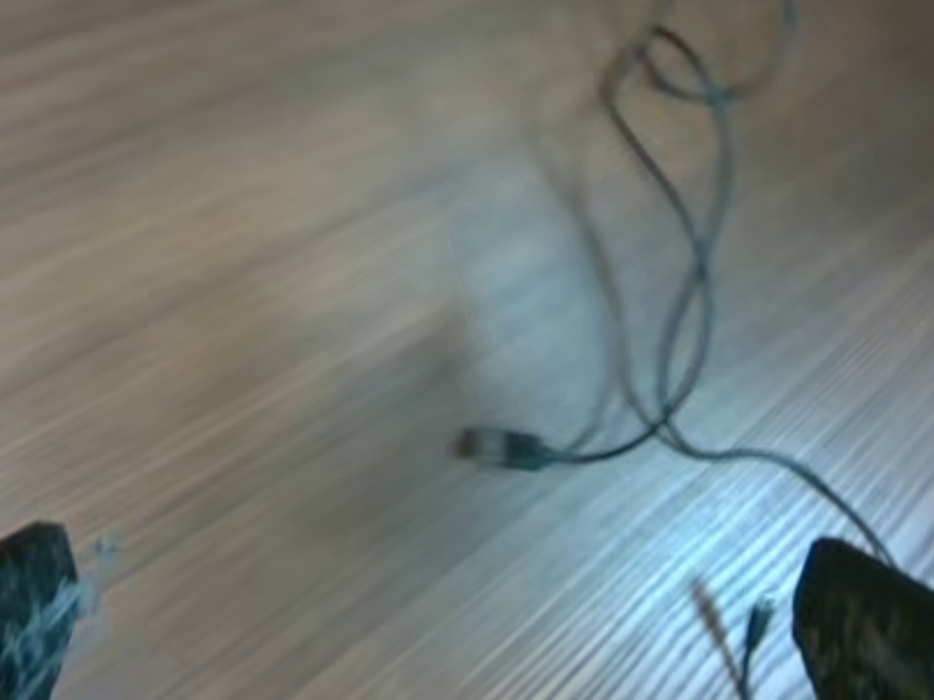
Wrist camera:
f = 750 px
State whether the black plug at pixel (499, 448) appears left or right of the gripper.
The black plug at pixel (499, 448) lies to the gripper's right.

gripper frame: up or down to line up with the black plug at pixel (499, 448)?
In the gripper's own frame, pointing straight at the black plug at pixel (499, 448) requires the gripper to move down.

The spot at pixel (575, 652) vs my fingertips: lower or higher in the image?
The spot at pixel (575, 652) is lower in the image.

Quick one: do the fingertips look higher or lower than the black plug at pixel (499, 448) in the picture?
The fingertips are lower in the picture.

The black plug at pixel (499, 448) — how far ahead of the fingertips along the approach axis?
The approach-axis offset between the TCP and the black plug at pixel (499, 448) is 17.5 cm.

